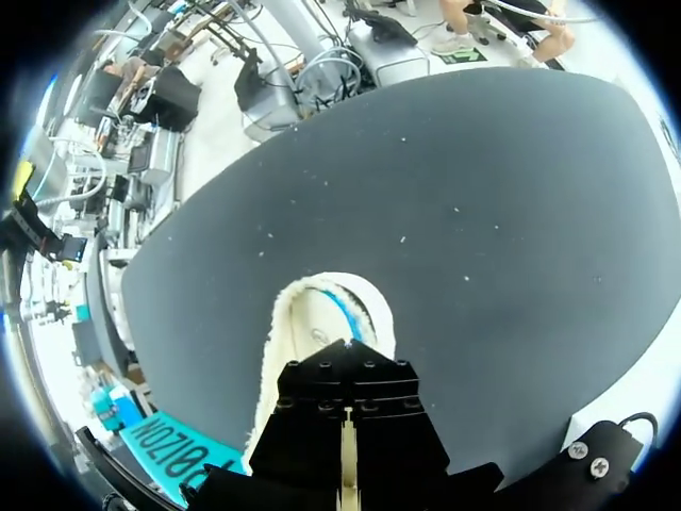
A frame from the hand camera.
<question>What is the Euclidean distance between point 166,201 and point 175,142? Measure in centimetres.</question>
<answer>54.4 cm.</answer>
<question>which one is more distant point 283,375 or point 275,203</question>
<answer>Point 275,203.</answer>
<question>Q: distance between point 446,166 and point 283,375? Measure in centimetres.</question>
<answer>16.3 cm.</answer>
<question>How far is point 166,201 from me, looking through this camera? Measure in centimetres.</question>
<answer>127.7 cm.</answer>
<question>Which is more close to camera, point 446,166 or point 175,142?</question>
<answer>Point 446,166.</answer>
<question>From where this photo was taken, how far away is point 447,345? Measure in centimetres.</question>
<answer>14.5 cm.</answer>
